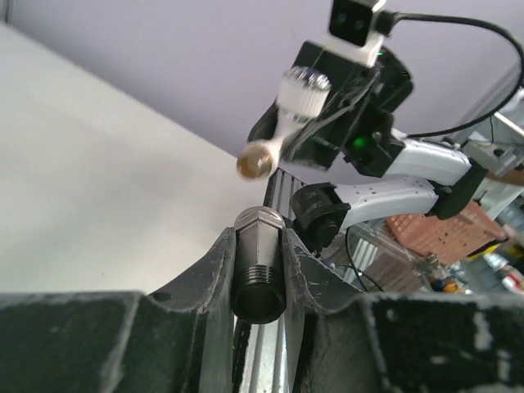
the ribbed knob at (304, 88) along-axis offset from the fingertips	5.1 inches
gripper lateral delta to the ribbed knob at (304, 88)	1.3 inches to the right
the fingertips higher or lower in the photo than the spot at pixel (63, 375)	higher
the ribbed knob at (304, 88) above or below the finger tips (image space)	above
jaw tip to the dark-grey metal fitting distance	1.6 inches
